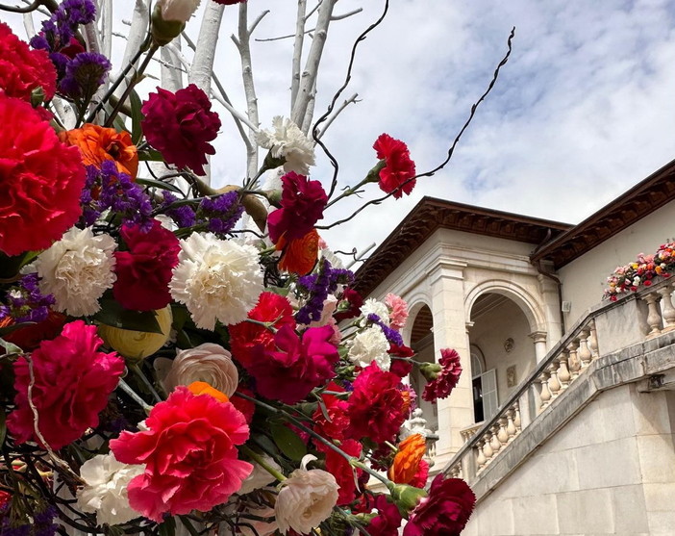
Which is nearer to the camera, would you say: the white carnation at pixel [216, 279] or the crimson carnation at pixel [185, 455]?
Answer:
The crimson carnation, I think.
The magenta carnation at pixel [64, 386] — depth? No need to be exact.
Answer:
517 mm.
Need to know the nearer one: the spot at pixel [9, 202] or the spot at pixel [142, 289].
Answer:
Looks like the spot at pixel [9, 202].
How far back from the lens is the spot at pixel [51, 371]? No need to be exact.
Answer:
The spot at pixel [51, 371] sits about 516 mm away.
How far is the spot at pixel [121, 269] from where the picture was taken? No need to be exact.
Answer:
Estimated at 575 mm.
